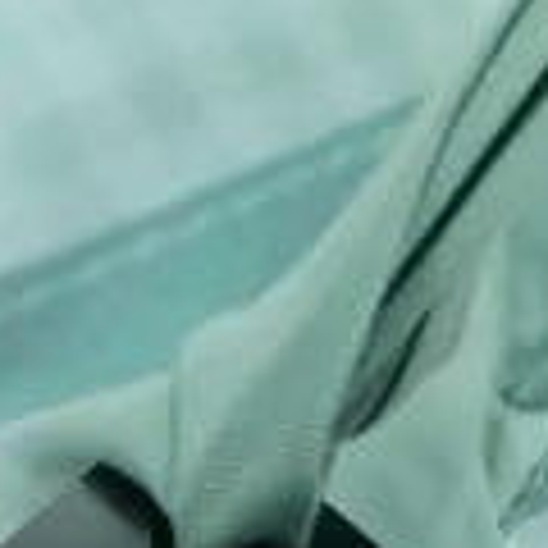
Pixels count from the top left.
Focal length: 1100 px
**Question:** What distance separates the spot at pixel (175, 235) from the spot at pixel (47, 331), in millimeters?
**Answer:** 94 mm

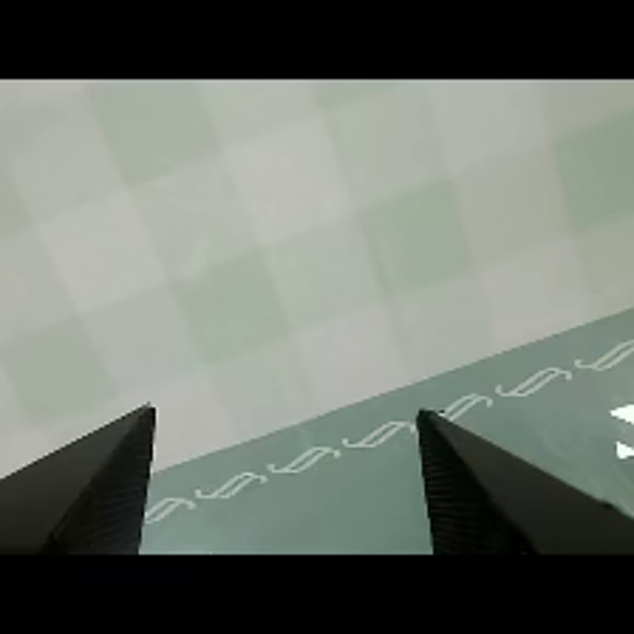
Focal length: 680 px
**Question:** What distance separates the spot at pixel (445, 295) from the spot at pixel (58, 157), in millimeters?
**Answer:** 157 mm

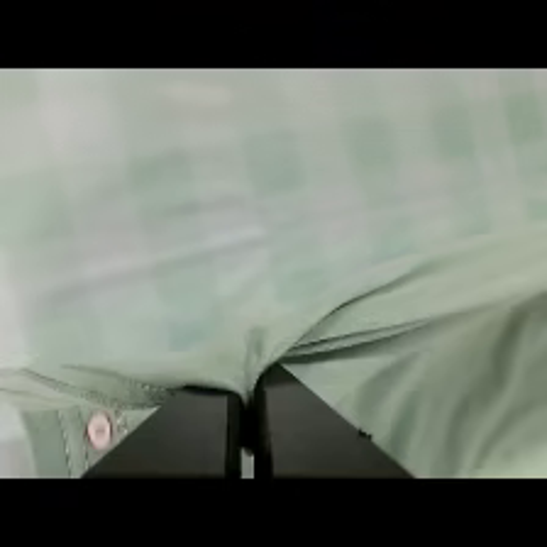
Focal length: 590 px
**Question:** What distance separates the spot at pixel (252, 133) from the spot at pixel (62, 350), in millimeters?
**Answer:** 178 mm

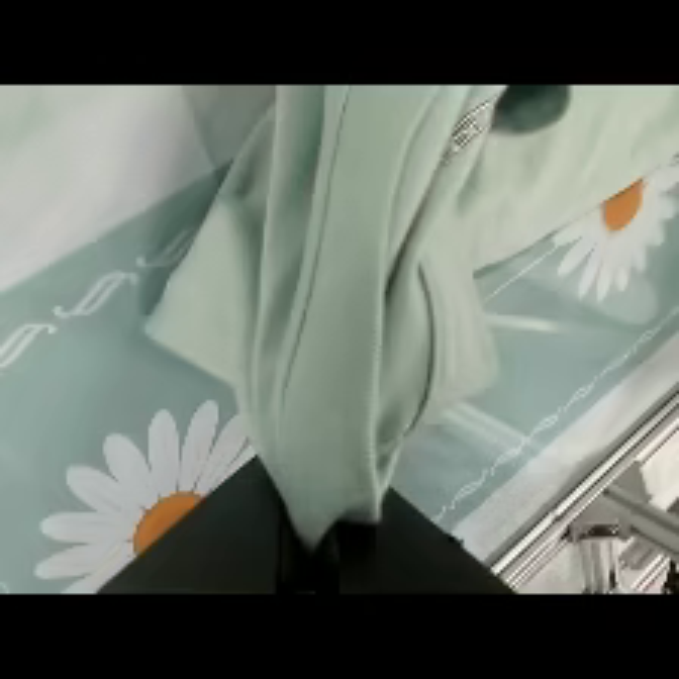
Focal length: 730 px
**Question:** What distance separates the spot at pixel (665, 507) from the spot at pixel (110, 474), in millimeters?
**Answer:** 469 mm

